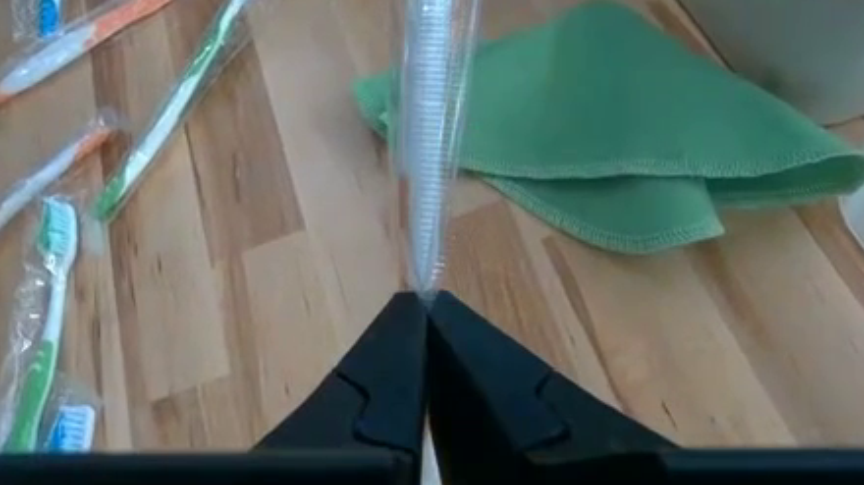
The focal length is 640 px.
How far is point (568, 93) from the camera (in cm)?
26.3
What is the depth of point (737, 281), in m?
0.23
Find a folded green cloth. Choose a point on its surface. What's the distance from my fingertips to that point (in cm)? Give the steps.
Where the fingertips would meet: pixel (431, 312), depth ~ 10.9 cm
Folded green cloth: pixel (623, 126), depth ~ 24.2 cm
Ahead = object depth - fingertip depth = 24.2 - 10.9 = 13.3 cm
Right of the fingertips ~ 8.6 cm
Down from the fingertips ~ -4.8 cm
Straight-line distance = sqrt(ahead**2 + right**2 + down**2) = sqrt(13.3**2 + 8.6**2 + (-4.8)**2) = 16.5 cm
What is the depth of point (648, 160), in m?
0.23
